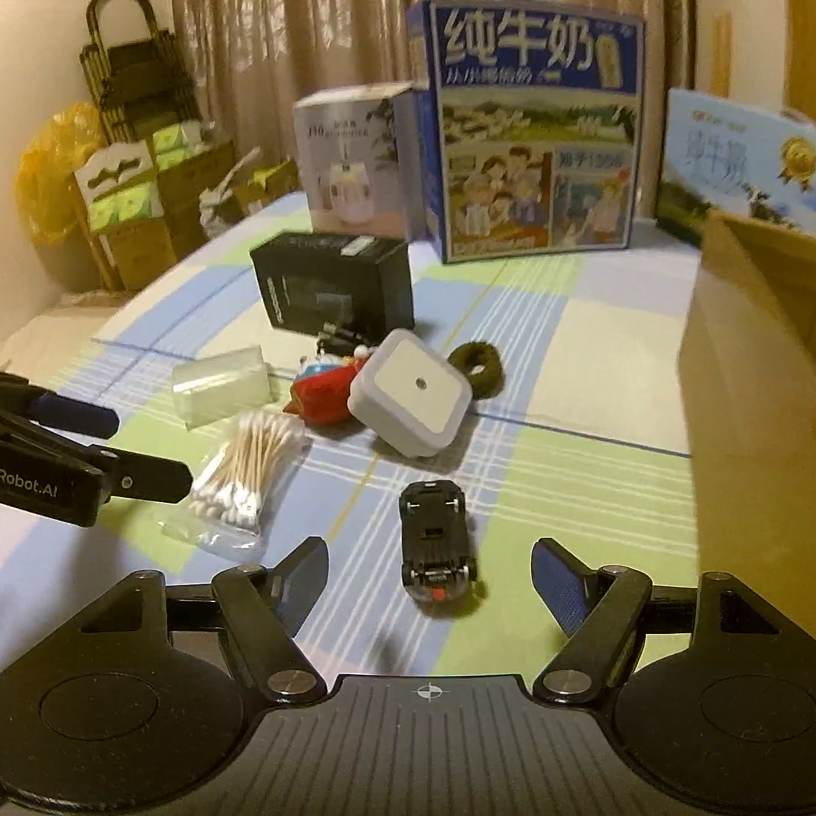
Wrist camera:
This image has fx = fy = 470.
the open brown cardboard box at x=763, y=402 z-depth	14.9 cm
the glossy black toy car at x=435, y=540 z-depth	21.2 cm
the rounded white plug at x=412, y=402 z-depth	25.8 cm
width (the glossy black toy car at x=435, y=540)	3.2 cm
